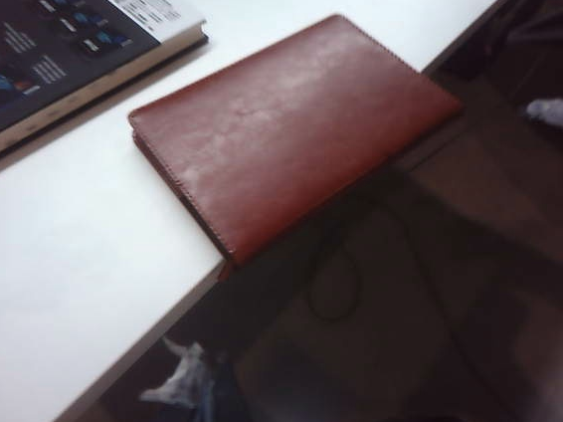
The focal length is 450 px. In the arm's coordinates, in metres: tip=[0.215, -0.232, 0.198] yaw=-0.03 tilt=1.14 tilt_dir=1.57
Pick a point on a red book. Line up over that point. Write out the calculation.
Red book: pixel (289, 128)
Going straight down, the gripper lands: below the image
Error right in the image: about 0.027 m
Error up in the image: about 0.210 m
Image right, in the arm's axes = (cos(yaw), sin(yaw)) = (cos(-0.03), sin(-0.03)) = (1.000, -0.030)
Image up, in the arm's axes = (-sin(yaw), cos(yaw)) = (0.030, 1.000)
Move = error right * image right + error up * image up = 0.027 * (1.000, -0.030) + 0.210 * (0.030, 1.000) = (0.033, 0.209) m
Target = tip + move = (0.215, -0.232) + (0.033, 0.209) = (0.248, -0.023) m
Distance to move = sqrt(0.033^2 + 0.209^2) = 0.212 m
Lined up to begin with (within 0.02 m)? 0.212 >= 0.02, so no
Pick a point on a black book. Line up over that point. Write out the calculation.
Black book: pixel (36, 44)
Going straight down, the gripper lands: below the image
Error right in the image: about -0.183 m
Error up in the image: about 0.292 m
Image right, in the arm's axes = (cos(yaw), sin(yaw)) = (cos(-0.03), sin(-0.03)) = (1.000, -0.030)
Image up, in the arm's axes = (-sin(yaw), cos(yaw)) = (0.030, 1.000)
Move = error right * image right + error up * image up = -0.183 * (1.000, -0.030) + 0.292 * (0.030, 1.000) = (-0.174, 0.297) m
Target = tip + move = (0.215, -0.232) + (-0.174, 0.297) = (0.041, 0.065) m
Distance to move = sqrt((-0.174)^2 + 0.297^2) = 0.344 m
Lined up to begin with (within 0.02 m)? 0.344 >= 0.02, so no
